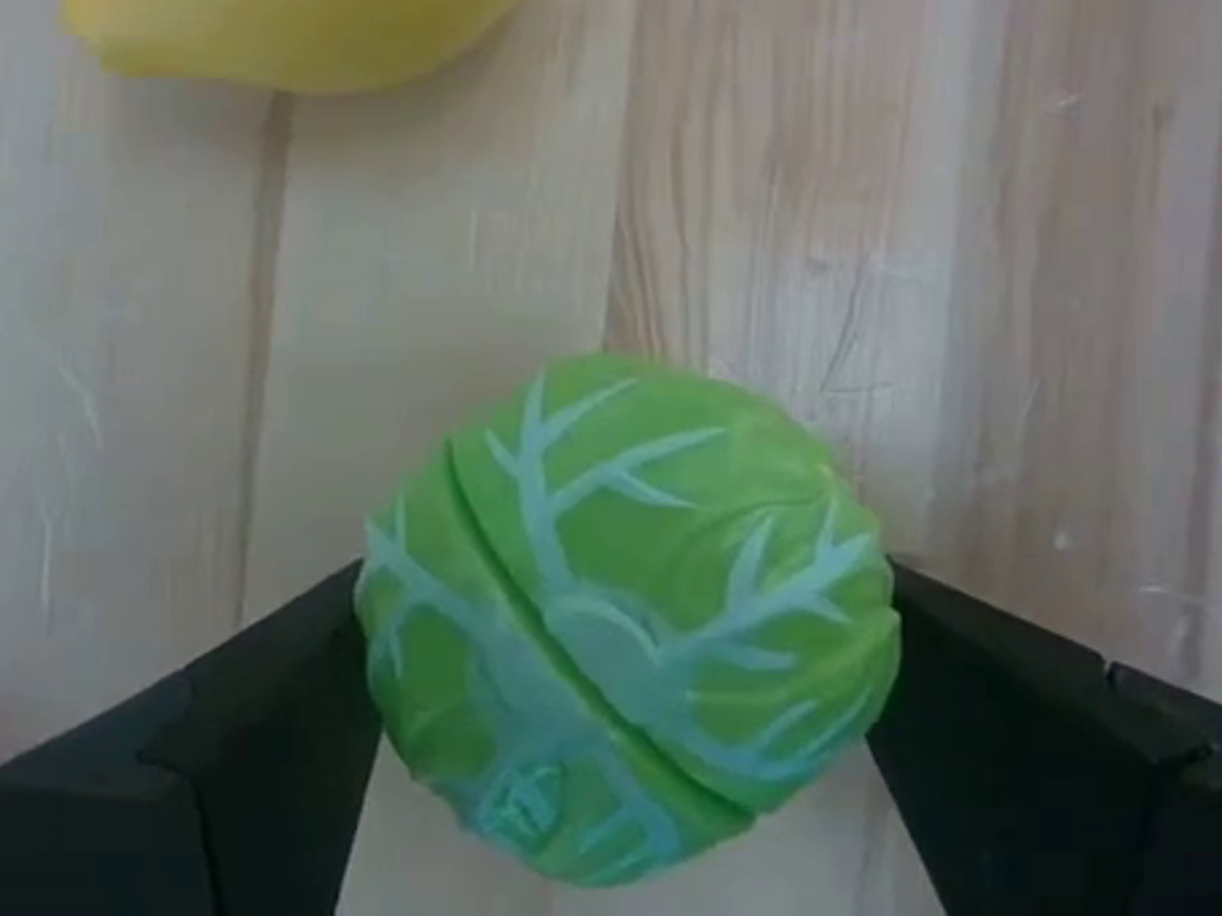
Q: Does the yellow lemon sit sideways between the green cabbage and the image's left edge?
A: yes
Q: Swinging the camera left or right: which one points it more at the yellow lemon?
A: left
Q: If fog creeps into the image from the bottom edge, which of the yellow lemon or the green cabbage is swallowed first?
A: the green cabbage
